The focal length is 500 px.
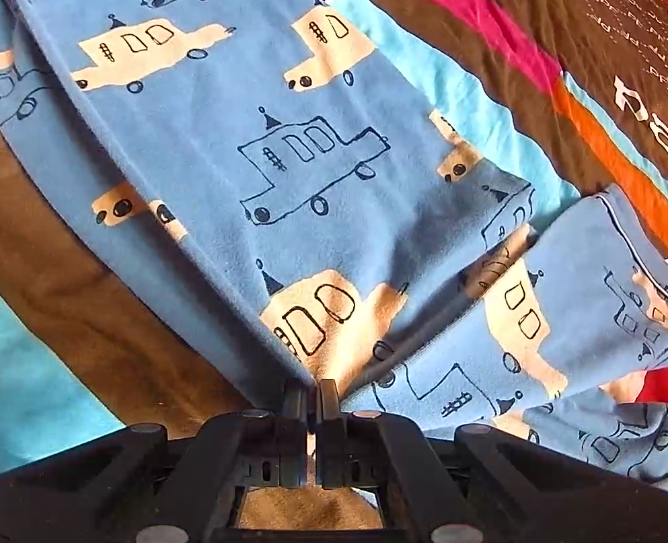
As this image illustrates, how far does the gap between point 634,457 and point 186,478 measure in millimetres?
242

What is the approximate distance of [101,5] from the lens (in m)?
0.228

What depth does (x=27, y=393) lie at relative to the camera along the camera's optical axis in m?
0.140

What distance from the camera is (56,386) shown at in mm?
145

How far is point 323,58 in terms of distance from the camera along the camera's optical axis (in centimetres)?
26.2

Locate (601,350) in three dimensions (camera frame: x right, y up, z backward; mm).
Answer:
(142, -41, -238)

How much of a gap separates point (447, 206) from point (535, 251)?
57 mm

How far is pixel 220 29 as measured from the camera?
246 mm

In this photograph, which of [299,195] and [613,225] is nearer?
[299,195]

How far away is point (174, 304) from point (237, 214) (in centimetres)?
4.5

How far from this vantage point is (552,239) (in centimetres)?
26.9

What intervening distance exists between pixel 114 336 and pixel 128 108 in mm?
103

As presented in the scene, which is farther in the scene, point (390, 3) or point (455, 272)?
point (390, 3)

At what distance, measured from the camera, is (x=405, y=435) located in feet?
0.287

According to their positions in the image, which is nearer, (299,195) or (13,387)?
(13,387)

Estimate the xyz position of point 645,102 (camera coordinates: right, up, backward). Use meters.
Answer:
(0.341, 0.182, -0.450)

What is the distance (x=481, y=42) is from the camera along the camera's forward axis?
0.366 meters

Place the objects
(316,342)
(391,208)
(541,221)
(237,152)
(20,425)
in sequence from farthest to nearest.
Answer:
(541,221) > (391,208) > (237,152) > (316,342) > (20,425)

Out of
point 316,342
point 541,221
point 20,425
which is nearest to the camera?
point 20,425

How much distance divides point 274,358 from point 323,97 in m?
0.151

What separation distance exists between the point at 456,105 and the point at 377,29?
79 millimetres

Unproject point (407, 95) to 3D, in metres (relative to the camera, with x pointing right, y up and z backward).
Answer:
(0.043, 0.101, -0.276)

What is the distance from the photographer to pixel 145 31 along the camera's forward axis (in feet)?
0.755
